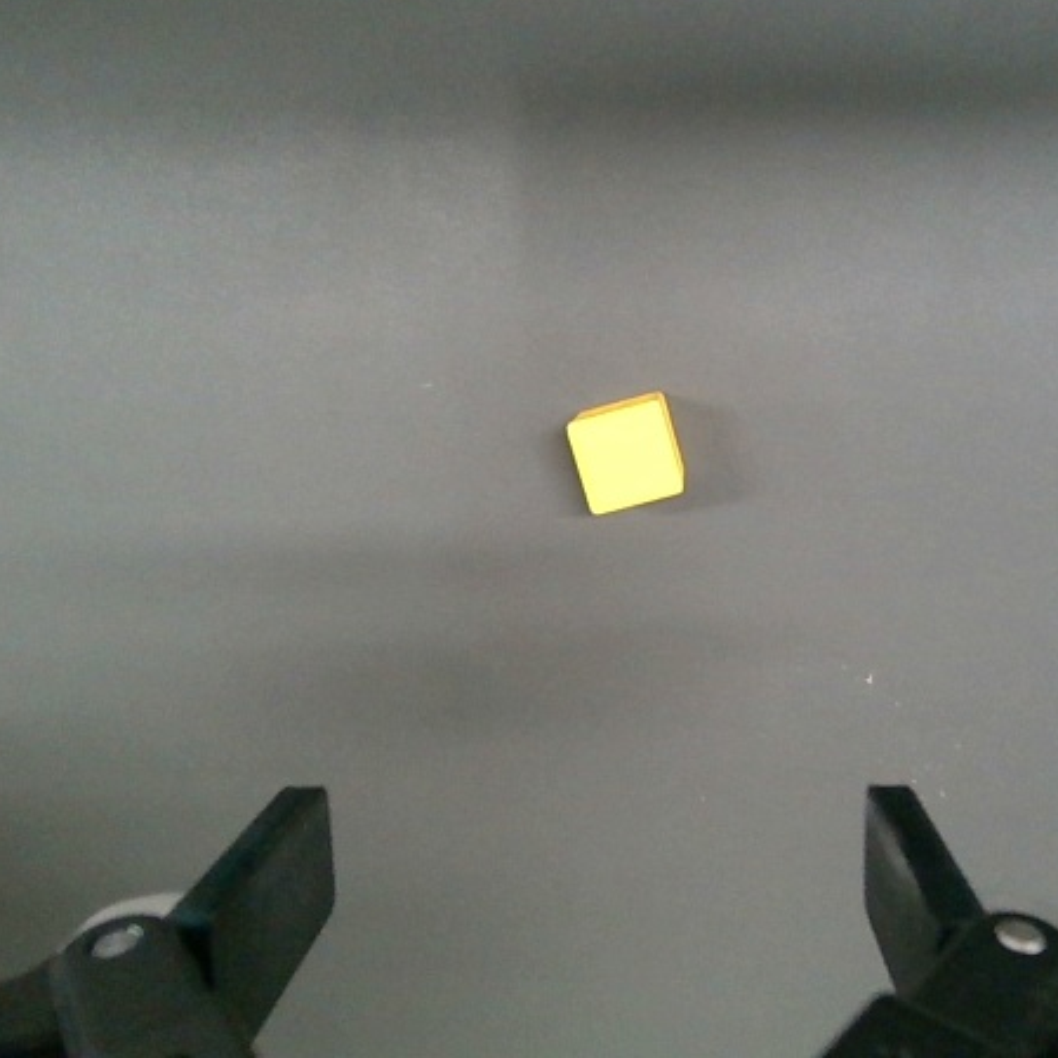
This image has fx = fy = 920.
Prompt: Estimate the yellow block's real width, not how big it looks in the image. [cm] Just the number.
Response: 5.3

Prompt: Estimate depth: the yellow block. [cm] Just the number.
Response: 47.3

